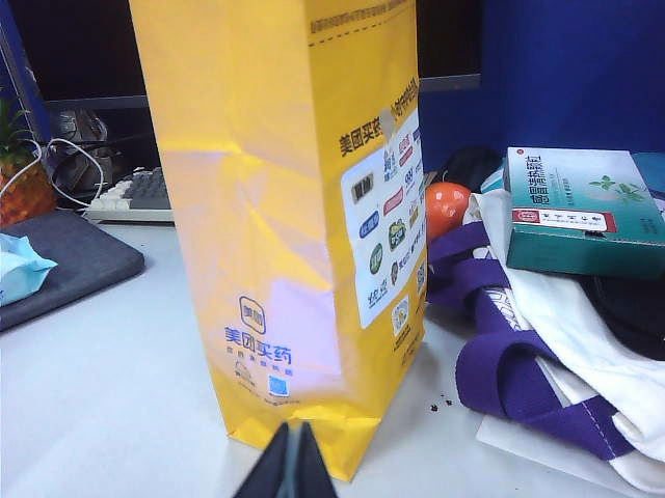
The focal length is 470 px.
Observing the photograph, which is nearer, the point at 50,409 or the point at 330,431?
the point at 330,431

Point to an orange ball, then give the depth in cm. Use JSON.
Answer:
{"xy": [447, 208], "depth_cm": 50.2}

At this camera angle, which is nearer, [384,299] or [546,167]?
[384,299]

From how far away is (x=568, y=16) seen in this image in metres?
0.58

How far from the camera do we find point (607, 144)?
25.21 inches

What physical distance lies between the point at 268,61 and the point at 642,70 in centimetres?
59.4

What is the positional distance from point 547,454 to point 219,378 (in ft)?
0.69

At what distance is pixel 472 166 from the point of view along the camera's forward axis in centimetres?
59.1

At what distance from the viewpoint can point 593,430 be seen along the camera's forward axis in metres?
0.27

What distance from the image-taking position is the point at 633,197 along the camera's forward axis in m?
0.37

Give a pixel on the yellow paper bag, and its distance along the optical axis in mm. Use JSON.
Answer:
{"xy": [282, 208], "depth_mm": 211}

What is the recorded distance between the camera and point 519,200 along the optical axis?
382 mm

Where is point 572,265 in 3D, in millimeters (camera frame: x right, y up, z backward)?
(175, -13, -356)

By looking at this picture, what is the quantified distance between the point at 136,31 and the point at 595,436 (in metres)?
0.32

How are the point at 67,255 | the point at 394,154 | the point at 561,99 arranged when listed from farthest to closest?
the point at 561,99 > the point at 67,255 > the point at 394,154

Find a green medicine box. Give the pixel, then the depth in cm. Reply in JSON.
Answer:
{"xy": [582, 213], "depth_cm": 36.2}

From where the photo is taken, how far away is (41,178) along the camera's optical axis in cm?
72.0

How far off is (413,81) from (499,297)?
6.88 inches

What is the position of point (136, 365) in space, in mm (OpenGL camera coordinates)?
(-175, -103, -413)

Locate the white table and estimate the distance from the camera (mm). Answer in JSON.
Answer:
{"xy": [95, 394], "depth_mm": 384}

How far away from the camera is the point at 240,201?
0.718 feet
